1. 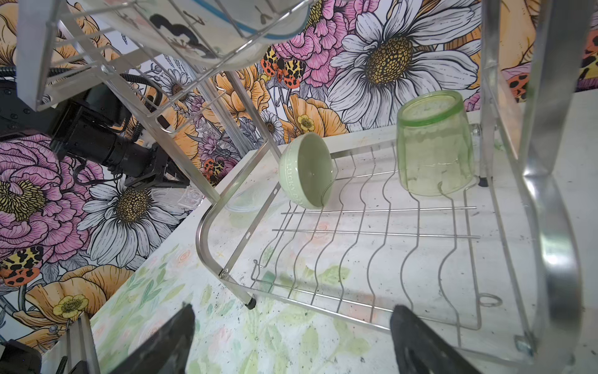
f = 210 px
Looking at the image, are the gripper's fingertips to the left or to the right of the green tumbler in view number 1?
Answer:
left
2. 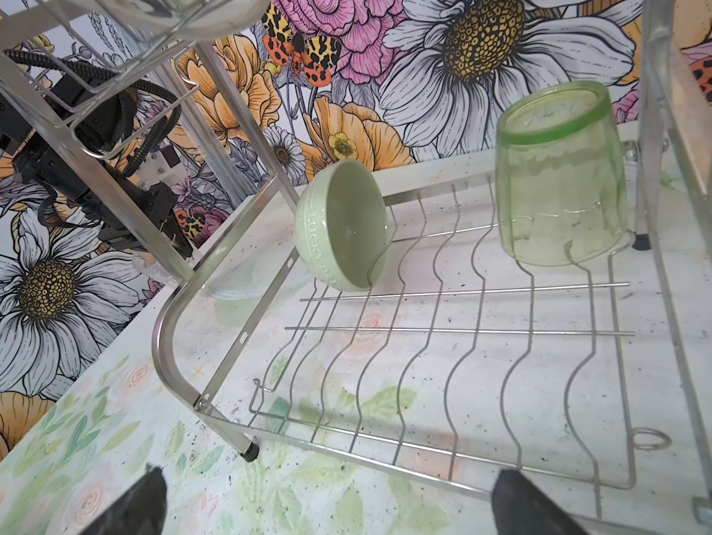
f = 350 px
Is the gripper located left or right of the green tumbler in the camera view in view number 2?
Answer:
left
